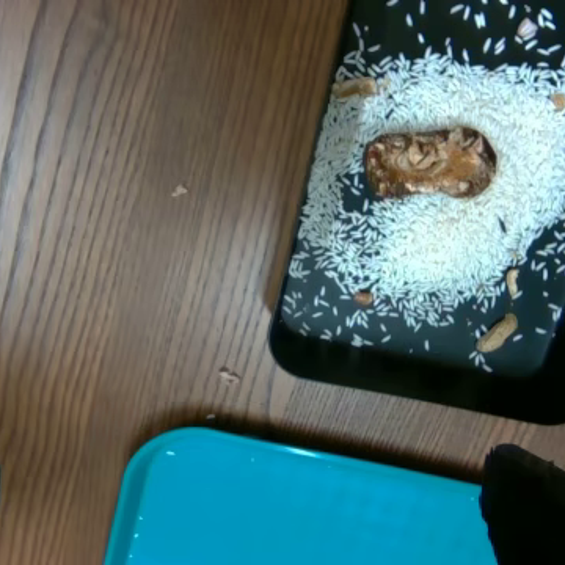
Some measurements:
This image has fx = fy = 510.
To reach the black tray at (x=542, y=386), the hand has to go right.
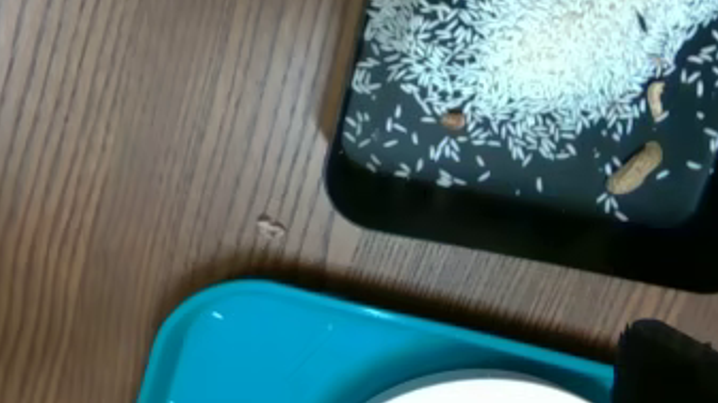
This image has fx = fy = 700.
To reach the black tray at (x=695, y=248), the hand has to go right.
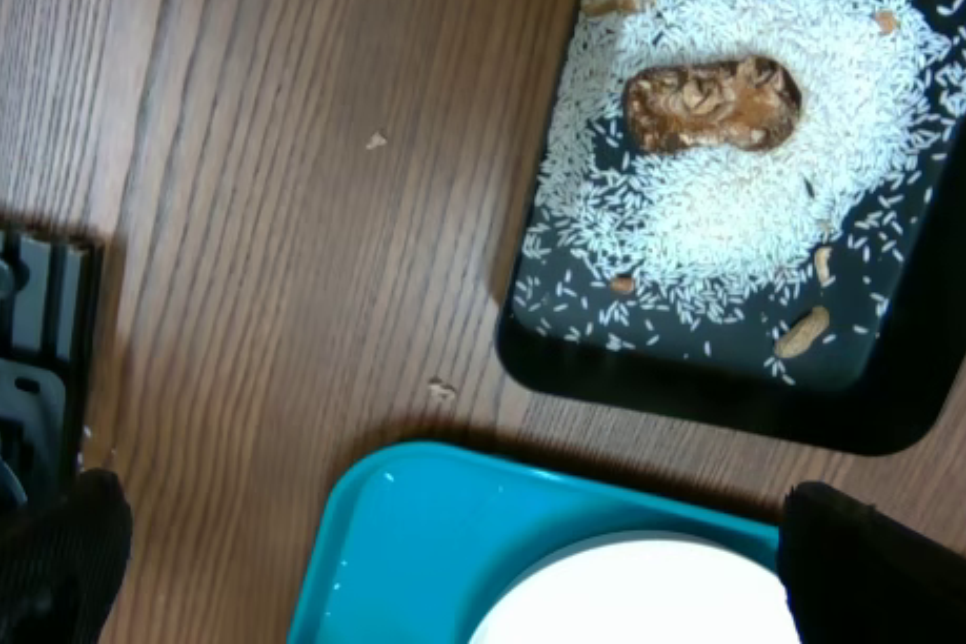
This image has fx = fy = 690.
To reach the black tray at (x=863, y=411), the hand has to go right.
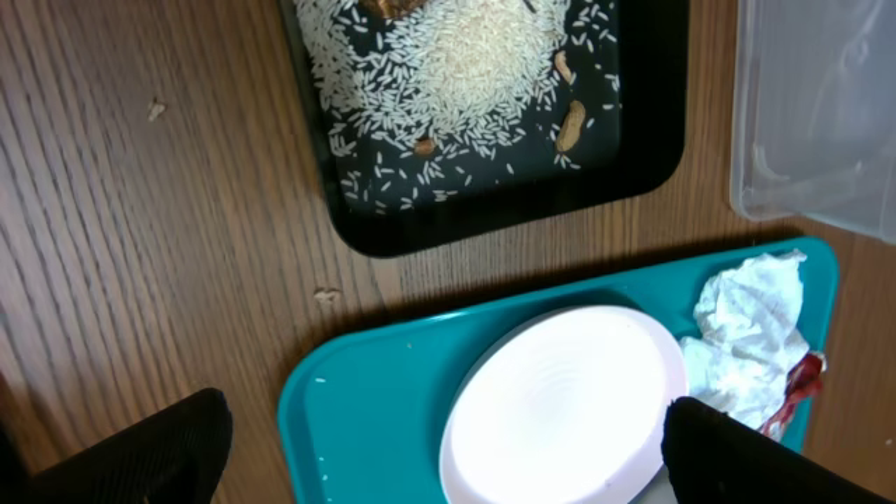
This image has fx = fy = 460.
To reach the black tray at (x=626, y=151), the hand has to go right.
